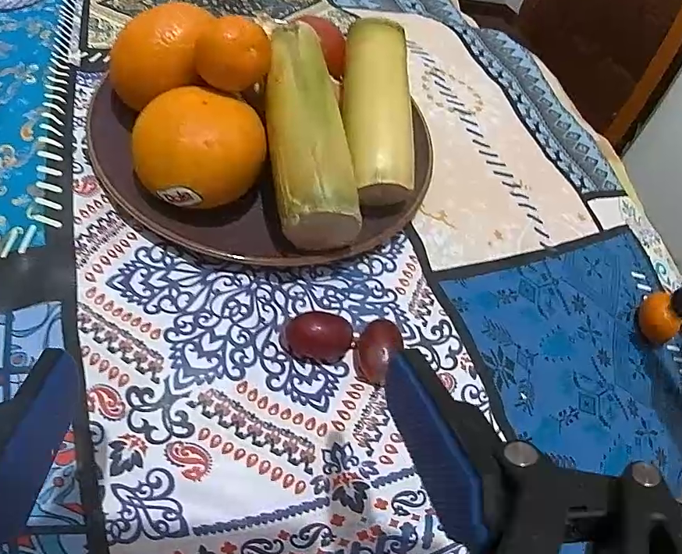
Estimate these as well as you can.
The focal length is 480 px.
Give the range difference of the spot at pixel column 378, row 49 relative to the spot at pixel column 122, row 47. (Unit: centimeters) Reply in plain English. The distance from the camera to the spot at pixel column 378, row 49 minus the distance to the spot at pixel column 122, row 47 comes out to 4.0 centimeters.
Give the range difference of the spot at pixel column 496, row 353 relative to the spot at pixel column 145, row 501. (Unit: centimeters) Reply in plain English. The distance from the camera to the spot at pixel column 496, row 353 minus the distance to the spot at pixel column 145, row 501 comes out to 7.8 centimeters.
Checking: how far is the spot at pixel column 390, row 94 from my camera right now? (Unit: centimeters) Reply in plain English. From the viewpoint of this photo, the spot at pixel column 390, row 94 is 23.2 centimeters away.
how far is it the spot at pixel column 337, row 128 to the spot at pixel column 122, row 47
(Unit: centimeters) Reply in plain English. The spot at pixel column 337, row 128 and the spot at pixel column 122, row 47 sit about 11.4 centimeters from each other.
